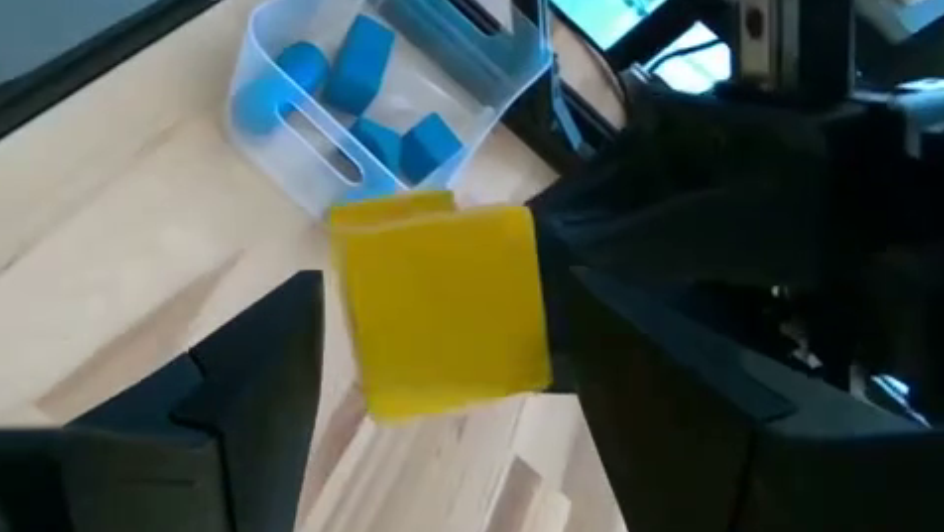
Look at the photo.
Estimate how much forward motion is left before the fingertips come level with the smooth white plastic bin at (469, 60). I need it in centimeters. 39.3 centimeters.
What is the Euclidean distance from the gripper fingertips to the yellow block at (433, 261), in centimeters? 1.4 centimeters.
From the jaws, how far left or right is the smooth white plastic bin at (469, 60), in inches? 1.8 inches right.
